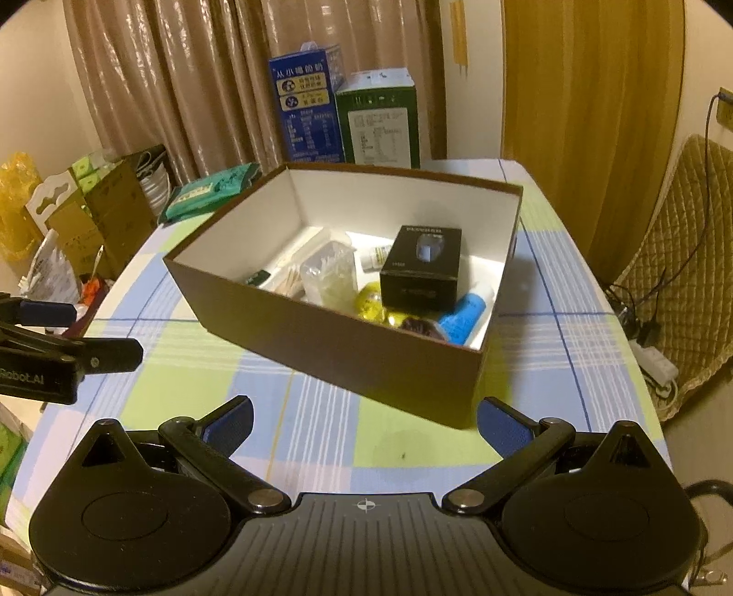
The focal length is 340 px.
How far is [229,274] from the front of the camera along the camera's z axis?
0.428 m

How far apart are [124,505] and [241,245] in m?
0.427

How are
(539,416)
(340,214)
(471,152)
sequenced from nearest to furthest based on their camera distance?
(539,416), (340,214), (471,152)

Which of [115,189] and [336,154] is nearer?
[336,154]

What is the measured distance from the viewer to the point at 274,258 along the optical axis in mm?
495

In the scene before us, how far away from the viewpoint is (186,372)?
14.63 inches

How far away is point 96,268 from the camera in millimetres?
1009

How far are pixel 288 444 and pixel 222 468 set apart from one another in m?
0.247

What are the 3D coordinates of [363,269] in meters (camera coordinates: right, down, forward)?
(0.003, -0.066, 0.442)

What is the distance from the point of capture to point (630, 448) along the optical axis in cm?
6.5

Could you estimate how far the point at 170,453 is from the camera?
0.252 feet

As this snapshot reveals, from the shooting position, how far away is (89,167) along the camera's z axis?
1.006 metres

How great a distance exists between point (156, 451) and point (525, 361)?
0.332m

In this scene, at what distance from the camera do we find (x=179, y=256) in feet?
1.145

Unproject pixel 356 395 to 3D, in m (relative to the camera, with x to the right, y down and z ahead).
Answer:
(-0.005, 0.072, 0.326)

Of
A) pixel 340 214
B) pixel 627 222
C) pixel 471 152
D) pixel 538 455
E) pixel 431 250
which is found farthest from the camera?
pixel 471 152

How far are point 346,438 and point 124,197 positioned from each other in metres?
1.381

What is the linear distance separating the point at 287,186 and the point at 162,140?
1.426 meters

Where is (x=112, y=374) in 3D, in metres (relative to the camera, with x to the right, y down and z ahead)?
(-0.348, 0.075, 0.381)

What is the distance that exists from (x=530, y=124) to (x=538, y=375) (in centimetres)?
56.5

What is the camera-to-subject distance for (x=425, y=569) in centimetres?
4.1

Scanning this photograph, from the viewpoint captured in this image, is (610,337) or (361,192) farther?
(361,192)

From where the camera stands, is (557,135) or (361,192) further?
(557,135)
